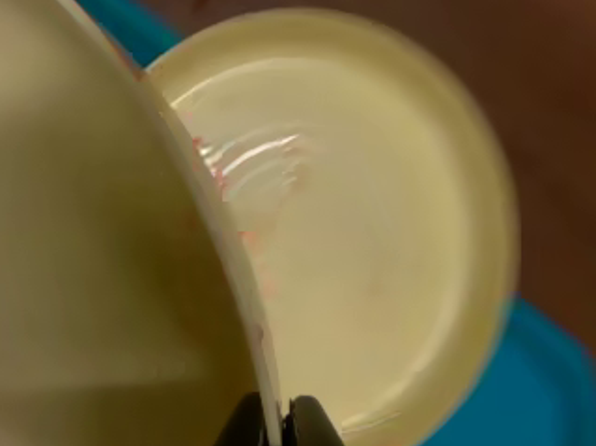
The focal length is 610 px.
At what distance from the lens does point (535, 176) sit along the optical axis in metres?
0.321

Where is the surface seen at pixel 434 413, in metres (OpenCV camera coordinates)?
(0.056, 0.079, 0.256)

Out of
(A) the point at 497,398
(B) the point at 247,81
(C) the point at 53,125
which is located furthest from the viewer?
(A) the point at 497,398

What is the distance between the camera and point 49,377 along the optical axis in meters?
0.112

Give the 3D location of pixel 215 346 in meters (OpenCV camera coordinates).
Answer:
(-0.014, 0.022, 0.106)

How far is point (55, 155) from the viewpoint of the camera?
105 mm

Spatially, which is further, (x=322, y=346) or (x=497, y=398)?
(x=497, y=398)

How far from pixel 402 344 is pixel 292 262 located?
0.203 feet

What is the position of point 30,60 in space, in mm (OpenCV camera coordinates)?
(-46, -28, 103)

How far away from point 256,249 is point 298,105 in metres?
0.061

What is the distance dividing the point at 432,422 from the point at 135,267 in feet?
0.607

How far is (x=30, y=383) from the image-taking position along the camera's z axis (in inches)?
4.43

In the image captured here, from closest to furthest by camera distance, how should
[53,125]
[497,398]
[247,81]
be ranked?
1. [53,125]
2. [247,81]
3. [497,398]

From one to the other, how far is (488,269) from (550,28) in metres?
0.151

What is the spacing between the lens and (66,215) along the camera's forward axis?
10.6cm

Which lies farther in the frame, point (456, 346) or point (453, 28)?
point (453, 28)

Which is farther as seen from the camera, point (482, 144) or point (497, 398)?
point (497, 398)

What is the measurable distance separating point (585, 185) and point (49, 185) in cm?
30.5

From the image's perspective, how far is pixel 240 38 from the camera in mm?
225

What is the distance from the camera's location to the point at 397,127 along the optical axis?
259mm

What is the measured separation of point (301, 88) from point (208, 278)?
0.155 meters

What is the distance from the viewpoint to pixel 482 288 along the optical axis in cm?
26.7

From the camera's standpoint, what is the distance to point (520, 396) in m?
0.307
